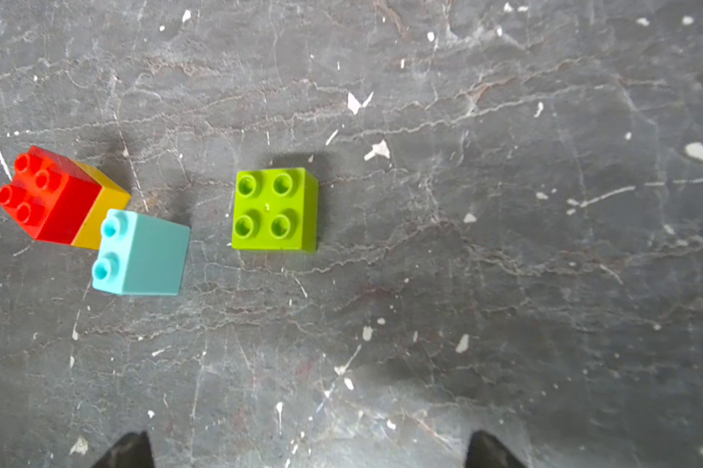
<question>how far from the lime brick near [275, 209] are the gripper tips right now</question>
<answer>9.1 centimeters</answer>
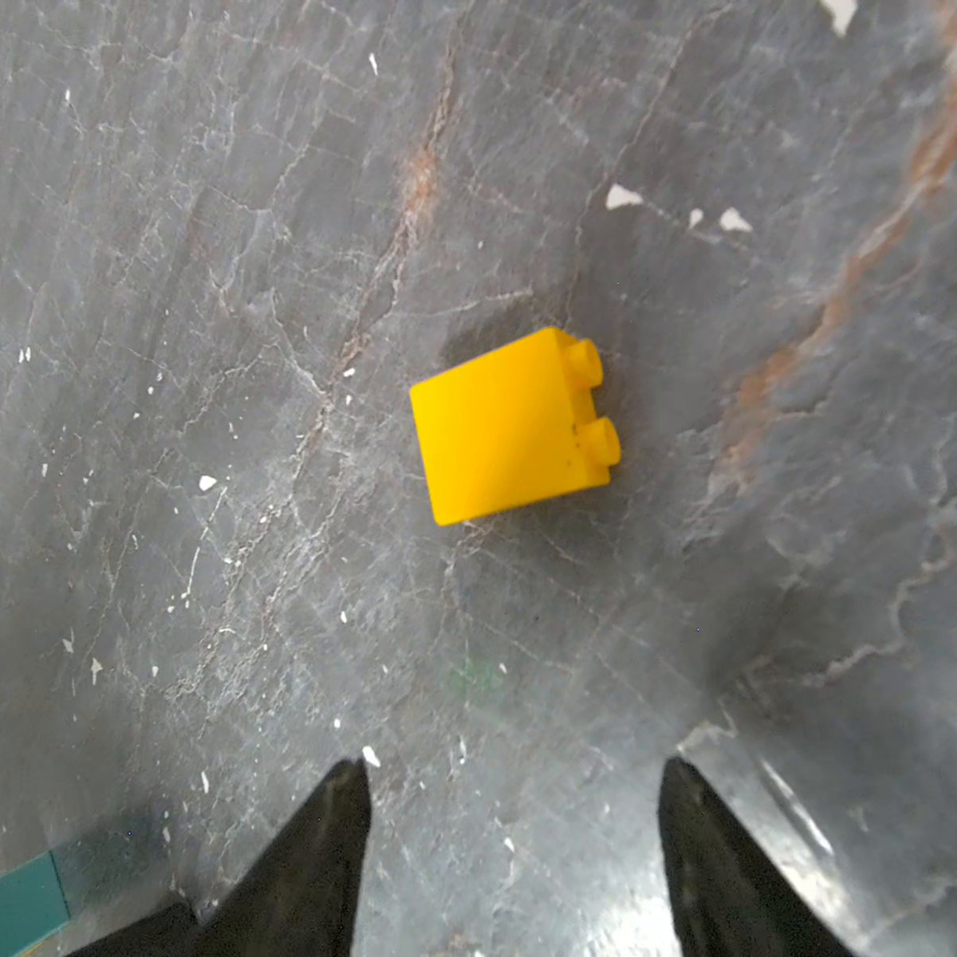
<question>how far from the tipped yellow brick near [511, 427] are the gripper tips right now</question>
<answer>6.4 centimeters</answer>
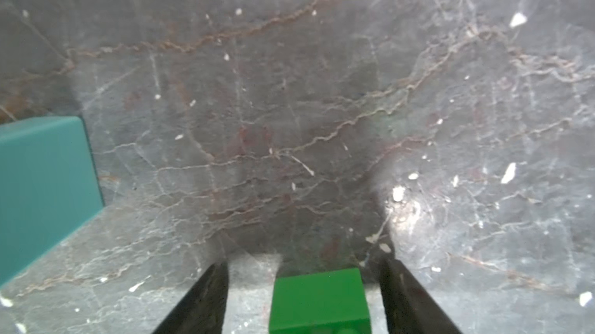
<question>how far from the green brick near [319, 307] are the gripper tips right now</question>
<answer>1.4 centimeters</answer>
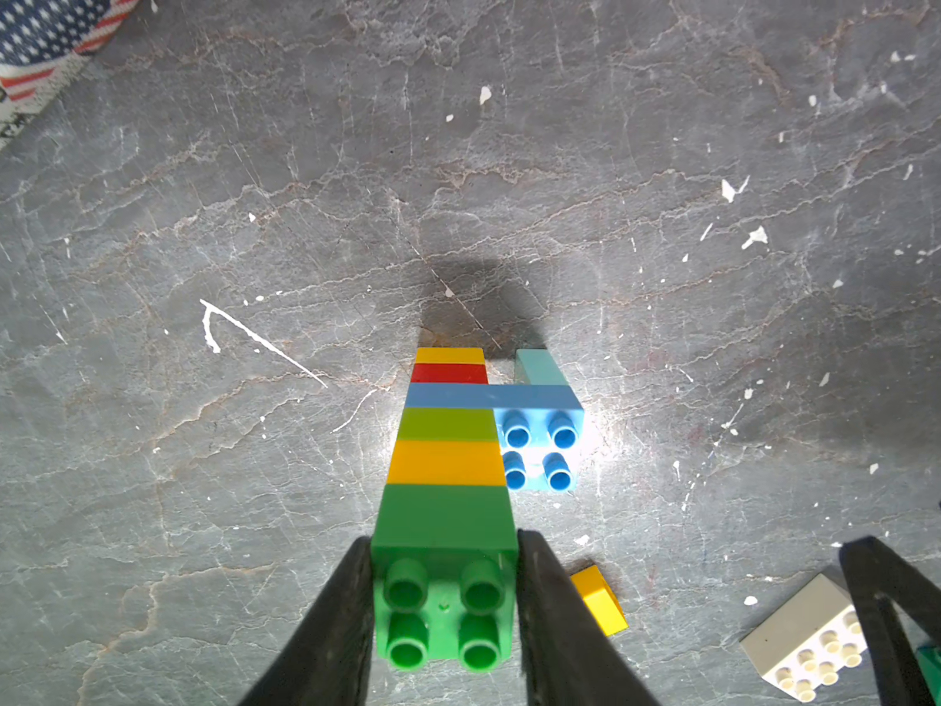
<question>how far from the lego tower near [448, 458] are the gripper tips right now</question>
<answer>2.3 centimeters</answer>
